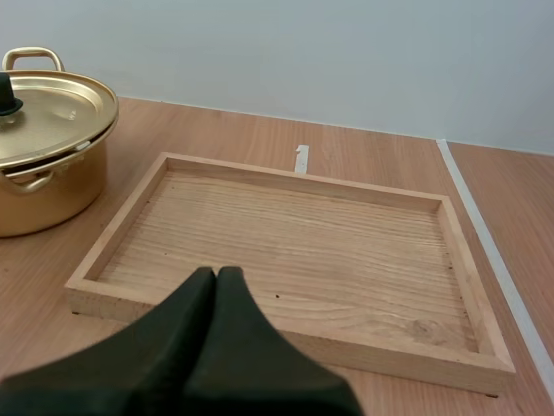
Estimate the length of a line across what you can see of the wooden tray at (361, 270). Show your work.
Real span ≈ 26.1 cm
Opposite edges: (106, 227), (487, 299)
Apparent span = √((487 − 106)² + (299 − 227)²) = 388 px
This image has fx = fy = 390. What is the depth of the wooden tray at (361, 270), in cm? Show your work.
Distance = focal length × real span ÷ apparent span = 390 × 26.1 ÷ 388 = 26.2 cm
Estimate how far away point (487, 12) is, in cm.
38.4
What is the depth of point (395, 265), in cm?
28.7
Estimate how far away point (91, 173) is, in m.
0.306
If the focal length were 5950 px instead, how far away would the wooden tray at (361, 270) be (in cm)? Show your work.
Distance = focal length × real span ÷ apparent span = 5950 × 26.1 ÷ 388 = 400.2 cm
